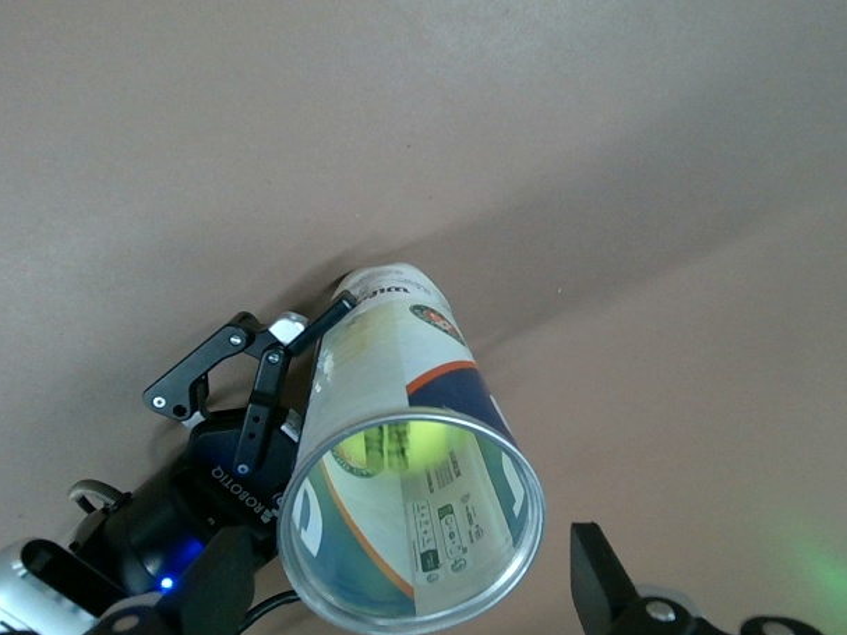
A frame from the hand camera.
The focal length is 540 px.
**Question:** Sideways, where's the can compared to the fingertips? Give it in cm. Positive means right.
**Answer:** -0.2

**Question:** How far forward, along the gripper's axis, is the can from the tips of the jaws? Give it in cm.
**Answer:** 3.6

